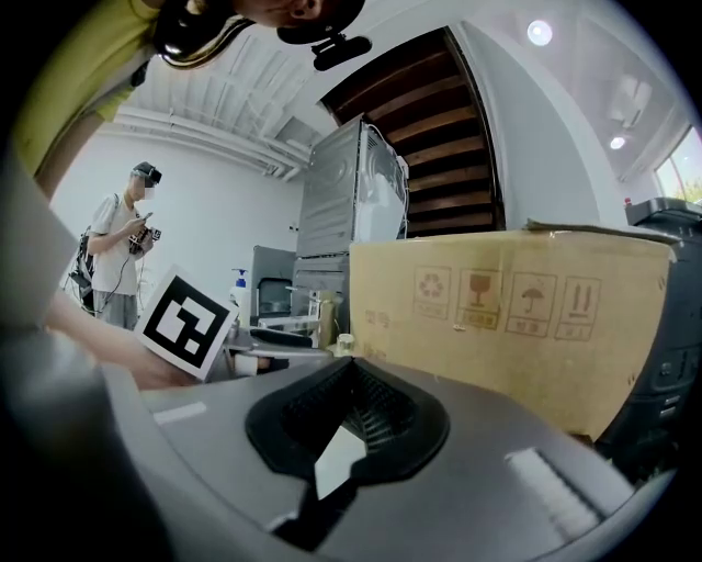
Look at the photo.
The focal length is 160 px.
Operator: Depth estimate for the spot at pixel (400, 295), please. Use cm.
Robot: 24 centimetres
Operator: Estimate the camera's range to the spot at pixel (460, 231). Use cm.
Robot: 170 centimetres
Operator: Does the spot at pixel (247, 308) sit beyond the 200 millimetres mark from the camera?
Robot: yes
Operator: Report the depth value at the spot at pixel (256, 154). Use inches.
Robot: 61 inches
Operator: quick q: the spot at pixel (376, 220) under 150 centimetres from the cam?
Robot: yes
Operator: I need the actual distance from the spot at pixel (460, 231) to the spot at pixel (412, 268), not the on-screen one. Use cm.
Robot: 194 centimetres
